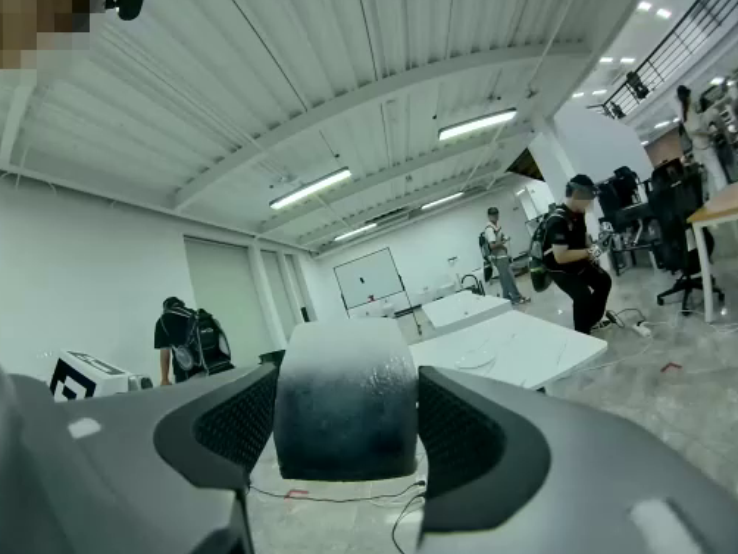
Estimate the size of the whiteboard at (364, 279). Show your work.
Physical size: about 117.1 cm
Endpoints: (340, 288), (396, 269)
Size in pixels = sqrt((396 - 340)^2 + (288 - 269)^2) = 59 px
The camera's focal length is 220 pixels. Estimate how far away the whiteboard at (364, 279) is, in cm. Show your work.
Distance from the camera = focal length * physical size / size in pixels = 220 * 117.1 / 59 = 436.6 cm
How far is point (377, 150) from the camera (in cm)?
304.0
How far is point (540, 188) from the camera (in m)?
4.241
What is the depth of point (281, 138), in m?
1.947
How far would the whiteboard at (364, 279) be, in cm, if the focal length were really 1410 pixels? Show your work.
Distance from the camera = focal length * physical size / size in pixels = 1410 * 117.1 / 59 = 2798.5 cm
